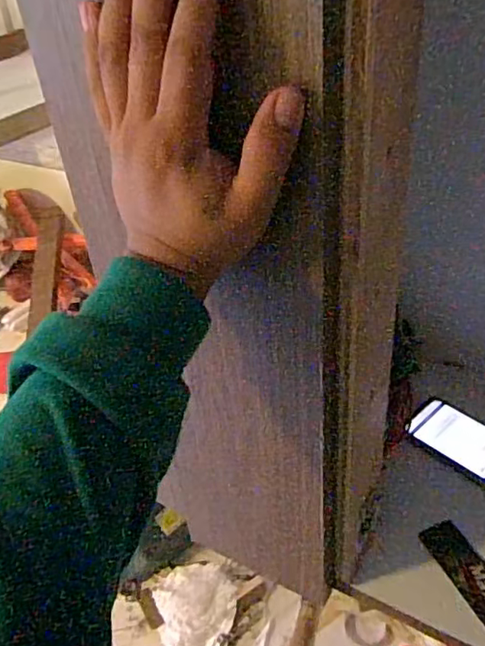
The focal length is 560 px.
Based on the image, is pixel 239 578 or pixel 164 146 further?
pixel 239 578

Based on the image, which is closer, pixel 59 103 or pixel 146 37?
pixel 146 37

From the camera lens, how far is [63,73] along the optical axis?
377 mm

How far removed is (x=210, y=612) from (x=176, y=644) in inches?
3.31

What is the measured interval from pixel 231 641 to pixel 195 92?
1.09m

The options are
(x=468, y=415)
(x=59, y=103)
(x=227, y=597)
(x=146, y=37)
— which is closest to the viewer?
(x=146, y=37)

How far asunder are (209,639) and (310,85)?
1103mm

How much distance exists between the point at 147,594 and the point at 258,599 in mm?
248

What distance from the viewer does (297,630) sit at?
42.40 inches

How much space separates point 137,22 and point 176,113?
0.148ft

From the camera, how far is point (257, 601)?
3.708 feet

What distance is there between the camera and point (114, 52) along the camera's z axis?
277 millimetres

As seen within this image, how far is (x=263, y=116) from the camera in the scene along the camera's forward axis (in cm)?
26.4

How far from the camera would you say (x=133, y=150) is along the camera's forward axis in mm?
288

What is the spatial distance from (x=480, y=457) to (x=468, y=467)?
0.02m

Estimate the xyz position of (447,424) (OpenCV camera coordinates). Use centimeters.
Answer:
(25.3, 12.5, 67.9)

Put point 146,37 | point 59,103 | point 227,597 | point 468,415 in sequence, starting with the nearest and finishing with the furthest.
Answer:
point 146,37
point 59,103
point 468,415
point 227,597

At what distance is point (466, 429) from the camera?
2.203 ft

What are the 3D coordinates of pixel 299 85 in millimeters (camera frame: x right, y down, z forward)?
(26, -110, 262)

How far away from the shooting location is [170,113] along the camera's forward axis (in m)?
0.27

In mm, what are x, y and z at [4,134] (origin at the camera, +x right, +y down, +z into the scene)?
(-198, -157, 479)

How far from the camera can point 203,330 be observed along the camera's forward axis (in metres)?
0.34
